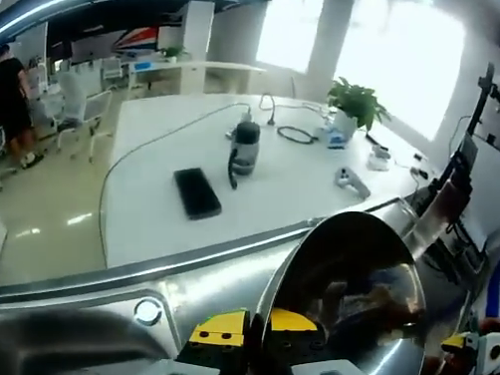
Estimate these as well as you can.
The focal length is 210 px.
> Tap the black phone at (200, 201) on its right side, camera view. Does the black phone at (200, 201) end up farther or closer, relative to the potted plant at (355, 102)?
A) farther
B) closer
A
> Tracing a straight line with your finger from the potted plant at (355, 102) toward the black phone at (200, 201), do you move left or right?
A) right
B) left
B
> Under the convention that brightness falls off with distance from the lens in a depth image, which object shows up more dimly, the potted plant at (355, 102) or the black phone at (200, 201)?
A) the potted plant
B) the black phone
A
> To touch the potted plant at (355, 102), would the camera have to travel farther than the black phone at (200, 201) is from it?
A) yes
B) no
A
